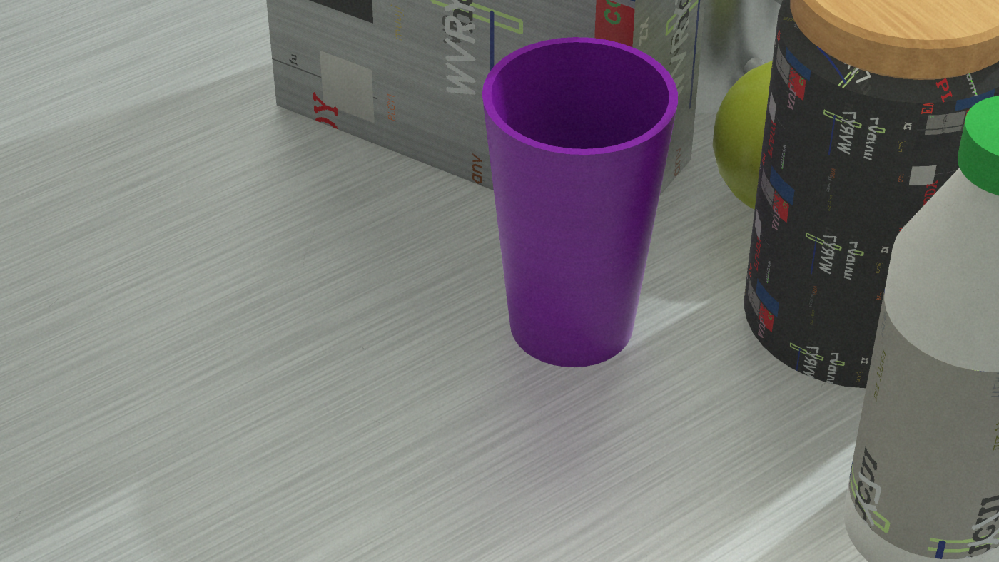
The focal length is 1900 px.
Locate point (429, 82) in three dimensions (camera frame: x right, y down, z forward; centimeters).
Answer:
(-2.7, -7.8, 74.5)

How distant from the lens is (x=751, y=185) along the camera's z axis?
2.374 feet

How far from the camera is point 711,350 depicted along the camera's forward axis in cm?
69.6

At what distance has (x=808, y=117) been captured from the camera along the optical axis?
2.007 ft

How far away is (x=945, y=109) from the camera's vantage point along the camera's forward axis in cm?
59.1

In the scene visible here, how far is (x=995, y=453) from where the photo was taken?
57.3 cm

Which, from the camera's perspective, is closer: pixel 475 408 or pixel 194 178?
pixel 475 408

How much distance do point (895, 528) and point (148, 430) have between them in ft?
0.844

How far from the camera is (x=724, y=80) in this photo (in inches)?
31.18

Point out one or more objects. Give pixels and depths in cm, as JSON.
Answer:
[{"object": "cup", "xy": [574, 195], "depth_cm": 62.5}]

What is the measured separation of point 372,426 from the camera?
0.668m

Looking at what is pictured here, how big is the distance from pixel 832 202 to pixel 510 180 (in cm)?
10.6

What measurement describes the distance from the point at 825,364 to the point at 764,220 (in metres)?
0.057

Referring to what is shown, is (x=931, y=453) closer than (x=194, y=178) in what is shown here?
Yes

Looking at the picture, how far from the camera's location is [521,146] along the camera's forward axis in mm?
617

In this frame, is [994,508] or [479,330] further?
[479,330]

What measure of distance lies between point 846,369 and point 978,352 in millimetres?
126

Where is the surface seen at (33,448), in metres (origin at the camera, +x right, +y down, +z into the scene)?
(-0.161, 0.058, 0.660)
